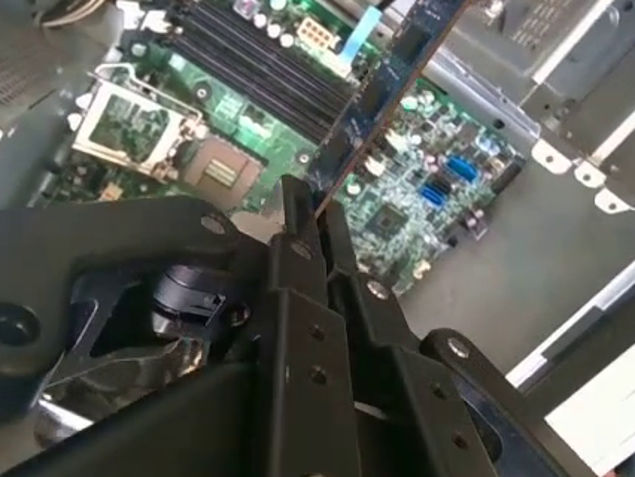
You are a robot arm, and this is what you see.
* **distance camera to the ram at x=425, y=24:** 14.4 cm
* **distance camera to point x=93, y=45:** 33.5 cm
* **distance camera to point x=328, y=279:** 12.8 cm
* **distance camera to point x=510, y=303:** 33.4 cm
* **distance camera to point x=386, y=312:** 11.7 cm
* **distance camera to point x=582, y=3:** 22.8 cm
